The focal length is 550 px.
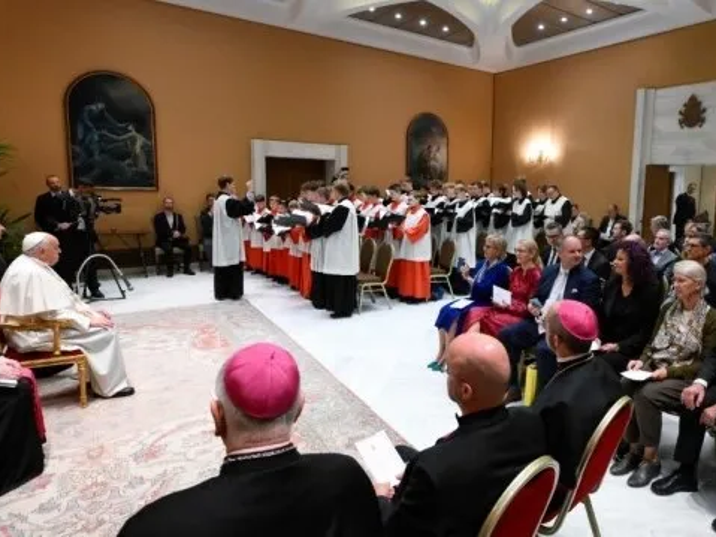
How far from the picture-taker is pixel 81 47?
33.2ft

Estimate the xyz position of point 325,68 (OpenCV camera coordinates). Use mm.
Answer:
(-703, -4497, 12427)

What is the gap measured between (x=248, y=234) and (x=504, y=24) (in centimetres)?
768

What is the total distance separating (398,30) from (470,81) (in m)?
2.59

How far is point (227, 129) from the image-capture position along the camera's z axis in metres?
11.5

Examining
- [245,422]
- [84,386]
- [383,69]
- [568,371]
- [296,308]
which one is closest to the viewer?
[245,422]

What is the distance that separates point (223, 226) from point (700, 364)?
6.42 metres

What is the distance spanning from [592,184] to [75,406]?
11.3 metres

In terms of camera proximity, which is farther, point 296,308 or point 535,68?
point 535,68

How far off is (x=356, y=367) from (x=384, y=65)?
32.4 ft

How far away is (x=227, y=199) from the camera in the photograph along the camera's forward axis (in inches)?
312

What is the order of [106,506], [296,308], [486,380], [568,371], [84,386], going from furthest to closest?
[296,308] > [84,386] > [106,506] > [568,371] > [486,380]

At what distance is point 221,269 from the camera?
829 cm

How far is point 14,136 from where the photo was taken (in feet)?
32.1

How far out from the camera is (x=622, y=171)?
1155cm

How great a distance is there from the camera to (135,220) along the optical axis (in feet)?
35.4

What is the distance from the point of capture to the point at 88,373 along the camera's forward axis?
15.2 feet

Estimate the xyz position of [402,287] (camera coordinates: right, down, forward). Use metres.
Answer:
(0.67, 0.28, 7.95)

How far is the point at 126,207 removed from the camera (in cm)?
1066

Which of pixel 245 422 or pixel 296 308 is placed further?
pixel 296 308

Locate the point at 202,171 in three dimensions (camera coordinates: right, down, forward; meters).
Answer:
(-3.07, -1.95, 11.34)

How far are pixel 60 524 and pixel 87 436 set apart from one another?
104 cm

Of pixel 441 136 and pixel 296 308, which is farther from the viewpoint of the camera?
pixel 441 136
